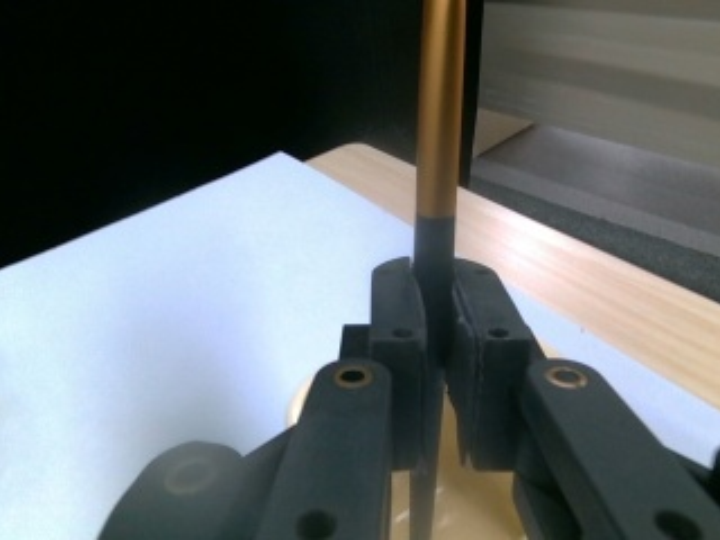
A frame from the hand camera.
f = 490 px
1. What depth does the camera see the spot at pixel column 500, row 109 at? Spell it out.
One hundred fifty-four centimetres.
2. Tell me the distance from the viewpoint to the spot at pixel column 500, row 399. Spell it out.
Eight centimetres.
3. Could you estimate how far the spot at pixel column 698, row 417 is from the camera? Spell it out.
Twenty-four centimetres.
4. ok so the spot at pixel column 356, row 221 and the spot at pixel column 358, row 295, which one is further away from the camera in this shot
The spot at pixel column 356, row 221.
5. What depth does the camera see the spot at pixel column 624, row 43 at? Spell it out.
One hundred fifteen centimetres.
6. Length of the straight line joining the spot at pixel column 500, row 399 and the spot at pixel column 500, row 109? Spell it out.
One hundred sixty-two centimetres.
